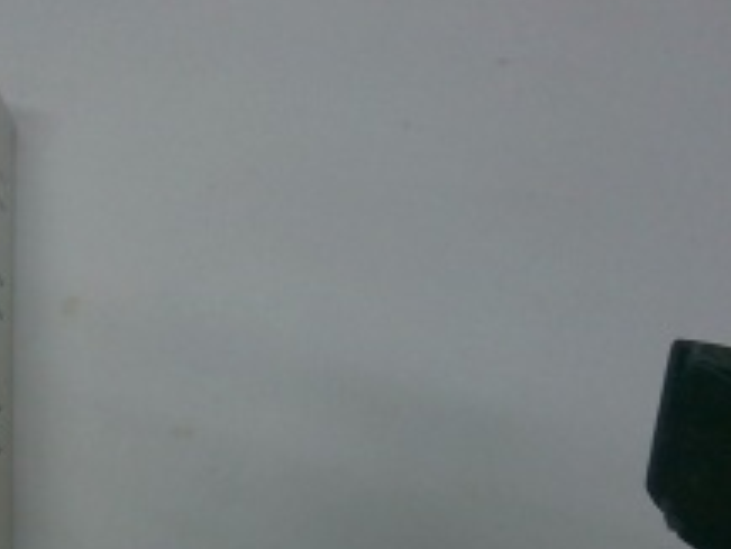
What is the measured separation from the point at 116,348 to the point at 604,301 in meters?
0.15

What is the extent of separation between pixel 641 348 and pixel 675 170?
0.249 feet

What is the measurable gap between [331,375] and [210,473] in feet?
0.15

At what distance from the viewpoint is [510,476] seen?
0.20m

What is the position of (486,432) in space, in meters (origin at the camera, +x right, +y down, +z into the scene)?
(0.032, 0.044, 0.207)

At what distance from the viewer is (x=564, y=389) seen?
0.22 metres

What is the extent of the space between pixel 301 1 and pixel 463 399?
0.638 feet

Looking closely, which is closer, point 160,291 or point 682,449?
point 682,449

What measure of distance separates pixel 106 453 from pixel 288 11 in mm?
206

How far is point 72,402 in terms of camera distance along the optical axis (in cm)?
20.1

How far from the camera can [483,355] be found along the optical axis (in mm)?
221

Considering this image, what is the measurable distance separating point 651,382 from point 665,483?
5.27 inches

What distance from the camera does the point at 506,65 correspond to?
11.83 inches

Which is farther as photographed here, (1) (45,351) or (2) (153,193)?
(2) (153,193)

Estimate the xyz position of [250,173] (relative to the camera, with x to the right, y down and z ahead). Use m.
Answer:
(-0.041, -0.036, 0.258)

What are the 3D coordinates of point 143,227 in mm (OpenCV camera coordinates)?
(-75, -16, 241)

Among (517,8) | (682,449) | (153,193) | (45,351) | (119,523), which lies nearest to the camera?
(682,449)

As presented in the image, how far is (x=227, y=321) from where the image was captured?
221 millimetres

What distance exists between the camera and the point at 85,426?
0.646 feet

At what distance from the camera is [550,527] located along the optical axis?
0.631 feet

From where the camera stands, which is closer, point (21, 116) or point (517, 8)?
point (21, 116)

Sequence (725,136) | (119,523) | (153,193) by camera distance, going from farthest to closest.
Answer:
(725,136) > (153,193) > (119,523)

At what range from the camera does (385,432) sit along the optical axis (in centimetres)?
20.4
